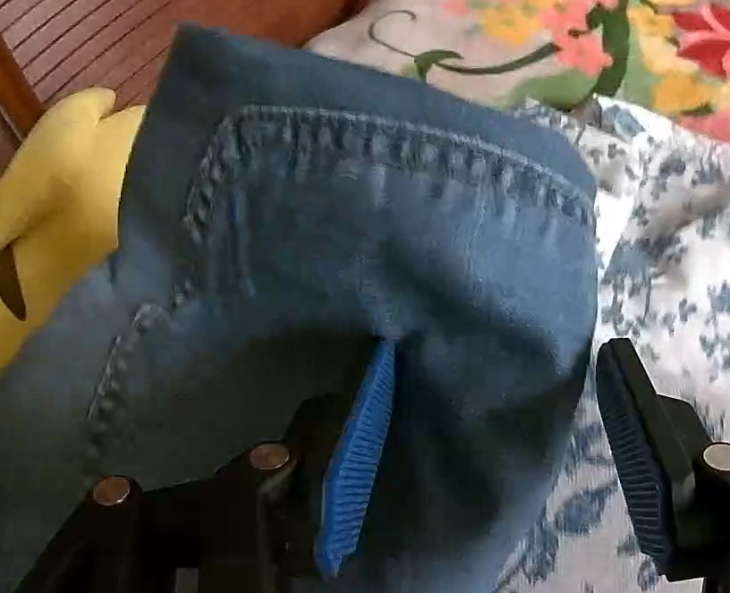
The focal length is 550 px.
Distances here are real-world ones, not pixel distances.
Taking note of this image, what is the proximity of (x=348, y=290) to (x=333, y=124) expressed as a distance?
0.111ft

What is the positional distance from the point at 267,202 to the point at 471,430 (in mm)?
64

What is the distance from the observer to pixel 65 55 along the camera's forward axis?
0.478 meters

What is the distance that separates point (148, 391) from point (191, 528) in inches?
2.62

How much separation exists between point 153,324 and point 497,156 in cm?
9.2

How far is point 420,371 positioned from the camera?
0.374 ft

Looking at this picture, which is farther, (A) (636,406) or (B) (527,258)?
(B) (527,258)

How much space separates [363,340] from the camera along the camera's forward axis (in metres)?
0.115

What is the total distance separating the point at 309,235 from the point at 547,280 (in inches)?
1.98

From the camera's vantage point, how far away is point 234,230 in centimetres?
12.2

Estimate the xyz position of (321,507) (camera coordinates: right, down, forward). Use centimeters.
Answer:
(-0.7, 2.8, 7.2)

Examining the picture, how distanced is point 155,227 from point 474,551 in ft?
0.345

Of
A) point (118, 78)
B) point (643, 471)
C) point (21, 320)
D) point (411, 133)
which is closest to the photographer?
point (643, 471)

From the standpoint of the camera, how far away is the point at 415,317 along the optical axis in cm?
11.3

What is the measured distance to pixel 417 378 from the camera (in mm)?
114

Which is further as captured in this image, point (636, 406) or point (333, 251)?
point (333, 251)

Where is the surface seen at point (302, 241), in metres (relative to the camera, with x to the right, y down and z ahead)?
(-0.013, -0.011, 0.116)

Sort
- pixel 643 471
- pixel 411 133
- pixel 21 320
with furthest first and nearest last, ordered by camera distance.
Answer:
pixel 21 320 > pixel 411 133 > pixel 643 471

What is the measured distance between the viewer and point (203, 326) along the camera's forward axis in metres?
0.130

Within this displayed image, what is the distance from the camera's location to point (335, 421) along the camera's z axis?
0.290ft

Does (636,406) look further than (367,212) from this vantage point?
No

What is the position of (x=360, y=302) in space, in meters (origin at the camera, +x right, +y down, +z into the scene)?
(-0.001, 0.001, 0.115)

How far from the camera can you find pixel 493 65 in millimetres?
564
